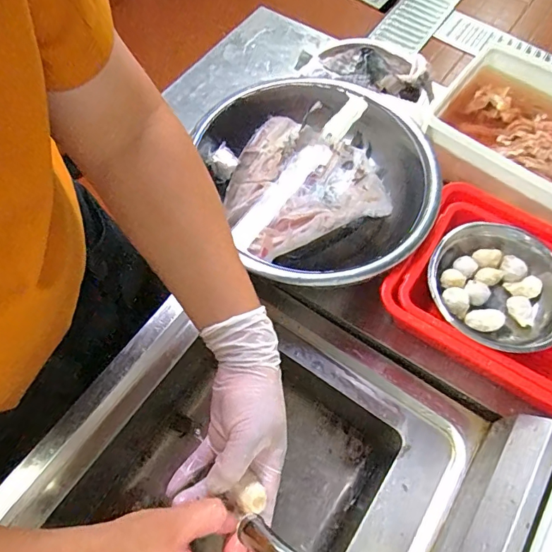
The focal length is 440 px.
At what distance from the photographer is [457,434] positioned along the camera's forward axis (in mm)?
568

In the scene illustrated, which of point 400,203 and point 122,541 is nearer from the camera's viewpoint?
point 122,541

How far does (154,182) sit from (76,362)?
36.0 cm

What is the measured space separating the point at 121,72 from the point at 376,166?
41.5 centimetres

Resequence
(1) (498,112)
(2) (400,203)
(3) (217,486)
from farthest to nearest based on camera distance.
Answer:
(1) (498,112), (2) (400,203), (3) (217,486)

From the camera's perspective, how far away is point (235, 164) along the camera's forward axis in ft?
1.996

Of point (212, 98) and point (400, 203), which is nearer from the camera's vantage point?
point (400, 203)

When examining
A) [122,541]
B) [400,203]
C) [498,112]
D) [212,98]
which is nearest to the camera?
[122,541]

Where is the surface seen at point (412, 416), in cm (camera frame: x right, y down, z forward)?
(18.2, 18.7, 58.4)

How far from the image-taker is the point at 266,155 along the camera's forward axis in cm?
64.0

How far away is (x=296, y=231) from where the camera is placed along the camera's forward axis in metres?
0.596

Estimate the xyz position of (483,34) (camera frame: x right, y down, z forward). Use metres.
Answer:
(0.969, -1.127, 2.048)

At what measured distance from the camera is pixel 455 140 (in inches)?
25.19

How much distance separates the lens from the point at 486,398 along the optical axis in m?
0.564

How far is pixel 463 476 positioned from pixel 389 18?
244.4 cm

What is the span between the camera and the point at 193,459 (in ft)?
1.444

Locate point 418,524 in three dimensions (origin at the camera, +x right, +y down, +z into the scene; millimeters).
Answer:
(170, 297, 526)

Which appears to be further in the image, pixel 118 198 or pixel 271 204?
pixel 271 204

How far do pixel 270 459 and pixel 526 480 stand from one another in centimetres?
26.6

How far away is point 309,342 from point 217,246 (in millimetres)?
271

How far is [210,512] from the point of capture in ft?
1.226

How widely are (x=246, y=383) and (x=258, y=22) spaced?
0.818 m

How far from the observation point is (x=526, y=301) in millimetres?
554
